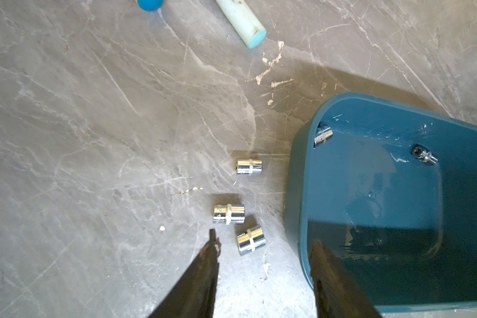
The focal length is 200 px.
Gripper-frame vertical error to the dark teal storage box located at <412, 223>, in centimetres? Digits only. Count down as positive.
11
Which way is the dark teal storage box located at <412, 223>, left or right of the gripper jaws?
right
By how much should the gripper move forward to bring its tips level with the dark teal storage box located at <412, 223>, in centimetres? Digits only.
11
